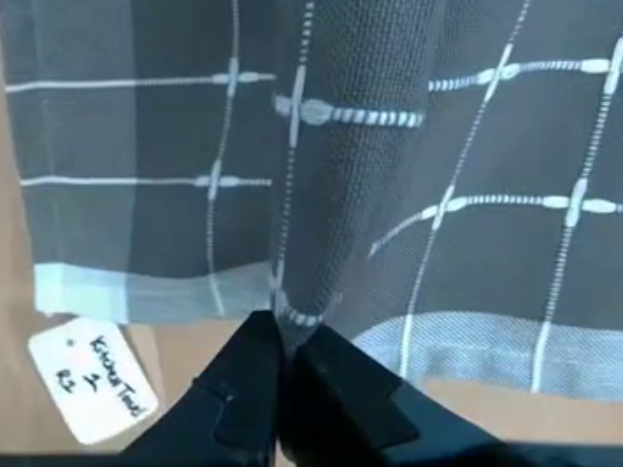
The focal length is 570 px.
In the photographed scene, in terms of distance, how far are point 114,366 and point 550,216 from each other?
0.523 ft

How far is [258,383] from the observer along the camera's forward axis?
0.073 meters

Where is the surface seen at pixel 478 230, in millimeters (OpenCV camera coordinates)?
(46, -1, 170)

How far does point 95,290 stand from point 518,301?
0.134 metres

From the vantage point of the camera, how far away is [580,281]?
171mm

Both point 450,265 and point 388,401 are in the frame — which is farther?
point 450,265

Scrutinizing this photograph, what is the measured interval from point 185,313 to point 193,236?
0.028 meters

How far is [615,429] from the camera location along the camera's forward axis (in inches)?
7.48

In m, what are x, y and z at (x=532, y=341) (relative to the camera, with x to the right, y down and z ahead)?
(0.064, 0.032, 0.178)

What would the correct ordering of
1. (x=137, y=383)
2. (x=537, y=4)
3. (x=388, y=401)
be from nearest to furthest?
1. (x=388, y=401)
2. (x=537, y=4)
3. (x=137, y=383)

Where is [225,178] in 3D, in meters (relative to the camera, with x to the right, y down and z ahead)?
(-0.026, -0.017, 0.171)

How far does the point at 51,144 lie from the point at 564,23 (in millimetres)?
150

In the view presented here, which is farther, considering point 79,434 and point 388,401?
point 79,434

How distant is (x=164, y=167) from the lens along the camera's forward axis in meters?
0.173

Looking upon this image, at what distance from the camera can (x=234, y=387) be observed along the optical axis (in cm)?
7.1

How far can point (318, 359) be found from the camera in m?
0.082

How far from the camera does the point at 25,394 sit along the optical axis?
22.8 centimetres

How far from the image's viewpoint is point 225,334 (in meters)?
0.199

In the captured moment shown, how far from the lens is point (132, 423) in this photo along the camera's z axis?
22.2 centimetres

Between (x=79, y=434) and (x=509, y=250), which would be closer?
(x=509, y=250)

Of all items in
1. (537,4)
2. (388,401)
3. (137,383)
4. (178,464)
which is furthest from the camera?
(137,383)

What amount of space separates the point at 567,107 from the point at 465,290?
56 mm

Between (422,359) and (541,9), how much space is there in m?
0.101
